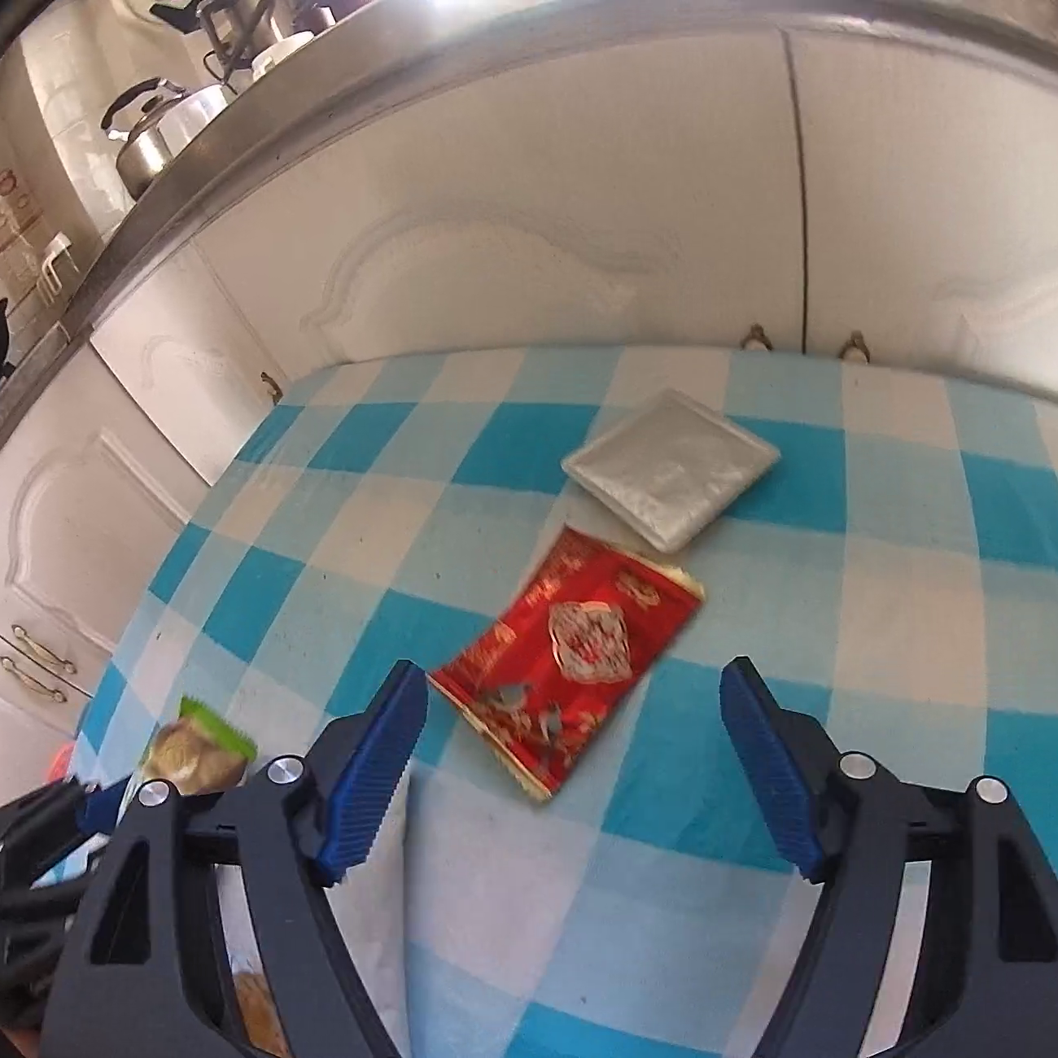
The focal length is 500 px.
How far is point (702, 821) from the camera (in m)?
0.117
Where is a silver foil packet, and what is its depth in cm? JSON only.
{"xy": [673, 469], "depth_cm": 18.5}
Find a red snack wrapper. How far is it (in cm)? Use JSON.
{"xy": [575, 660], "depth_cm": 14.5}
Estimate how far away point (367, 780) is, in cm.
7.8
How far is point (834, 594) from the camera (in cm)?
14.7
